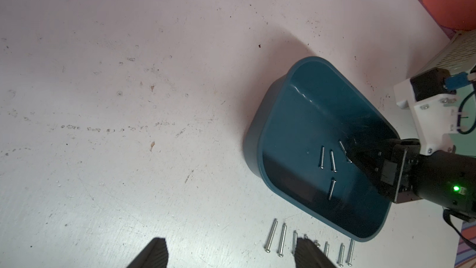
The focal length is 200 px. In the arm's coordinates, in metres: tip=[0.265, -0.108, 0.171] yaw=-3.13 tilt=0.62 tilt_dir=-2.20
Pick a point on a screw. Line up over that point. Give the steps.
Screw: at (273, 230)
Going straight down, the gripper lands at: (178, 183)
Offset right in the picture ≈ 0.137 m
Offset up in the picture ≈ -0.074 m
Picture right, in the arm's axes = (cos(yaw), sin(yaw)) = (cos(-3.13), sin(-3.13)) = (-1.000, -0.012)
Picture up, in the arm's axes = (-sin(yaw), cos(yaw)) = (0.012, -1.000)
Move = offset right · picture right + offset up · picture up = 0.137 · (-1.000, -0.012) + (-0.074) · (0.012, -1.000) = (-0.138, 0.072) m
Goal = tip + move = (0.265, -0.108) + (-0.138, 0.072) = (0.127, -0.036) m
Distance to move = √((-0.138)² + 0.072²) = 0.156 m
Lined up already (within 0.02 m)? 0.156 ≥ 0.02, so no
